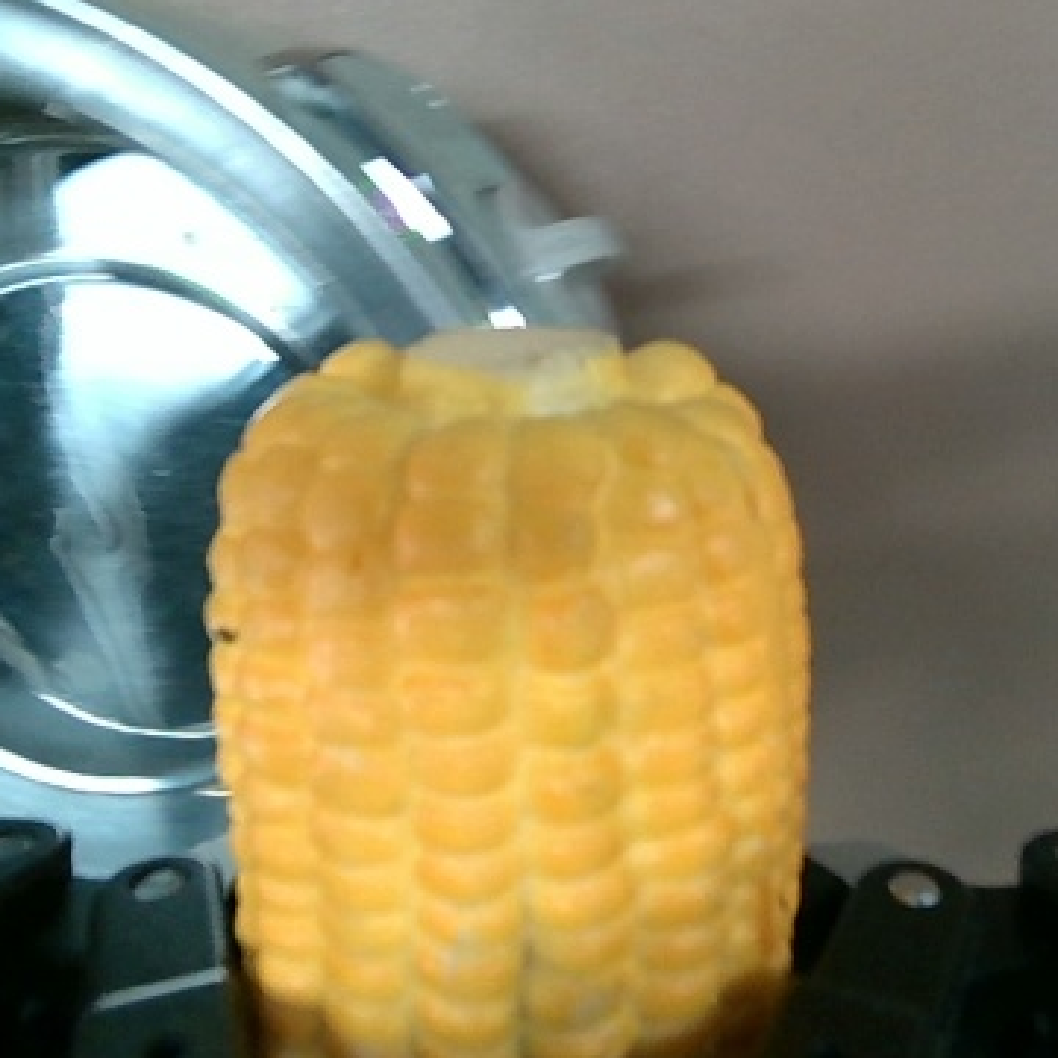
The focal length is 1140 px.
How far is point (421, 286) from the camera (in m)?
0.14
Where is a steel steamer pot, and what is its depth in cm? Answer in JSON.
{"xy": [36, 227], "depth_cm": 22.4}
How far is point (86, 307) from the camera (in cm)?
21.9
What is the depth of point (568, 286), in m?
0.16
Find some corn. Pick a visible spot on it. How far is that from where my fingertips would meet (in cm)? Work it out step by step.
Where the fingertips would meet: at (579, 777), depth: about 16.4 cm
Corn: at (512, 636), depth: about 9.8 cm
Forward = object depth - fingertip depth = 9.8 - 16.4 = -6.6 cm
Right of the fingertips: about -0.1 cm
Down from the fingertips: about -3.6 cm
Total distance = sqrt(forward^2 + right^2 + down^2) = sqrt((-6.6)^2 + (-0.1)^2 + (-3.6)^2) = 7.5 cm
